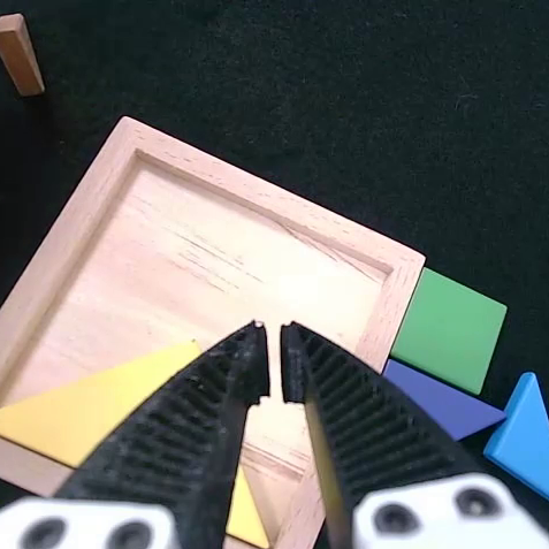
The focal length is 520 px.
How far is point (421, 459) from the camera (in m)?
0.09
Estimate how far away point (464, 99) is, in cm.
22.2
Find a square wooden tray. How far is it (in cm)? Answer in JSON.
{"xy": [272, 205], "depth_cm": 19.0}
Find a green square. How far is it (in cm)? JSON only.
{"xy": [451, 327], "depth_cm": 18.7}
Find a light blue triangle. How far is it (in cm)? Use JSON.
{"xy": [530, 443], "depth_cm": 18.1}
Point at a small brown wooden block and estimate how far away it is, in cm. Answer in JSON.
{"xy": [16, 52], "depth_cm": 17.1}
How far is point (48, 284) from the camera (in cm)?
17.4
